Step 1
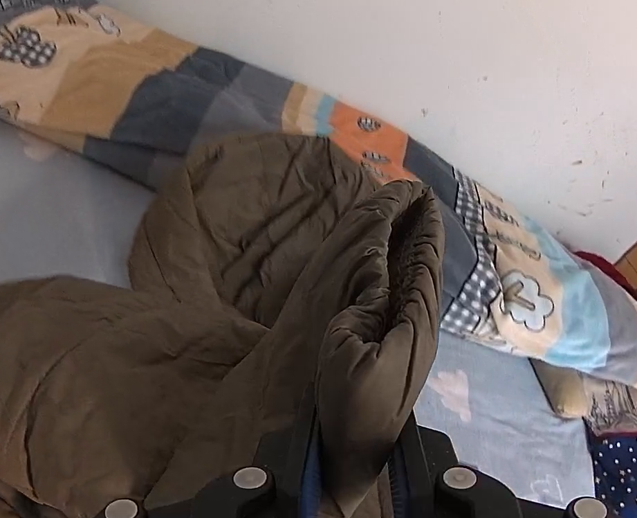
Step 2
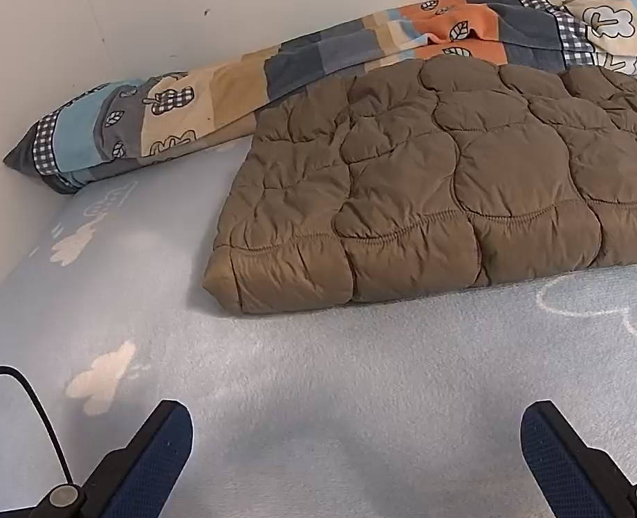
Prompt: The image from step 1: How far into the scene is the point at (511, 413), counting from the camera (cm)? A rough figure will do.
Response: 63cm.

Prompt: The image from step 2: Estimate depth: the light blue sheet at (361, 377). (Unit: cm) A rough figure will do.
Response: 32cm.

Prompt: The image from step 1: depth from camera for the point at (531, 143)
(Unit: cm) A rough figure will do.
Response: 99cm.

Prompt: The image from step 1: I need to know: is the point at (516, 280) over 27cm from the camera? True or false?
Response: True.

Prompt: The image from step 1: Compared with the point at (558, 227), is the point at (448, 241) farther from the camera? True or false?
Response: False.

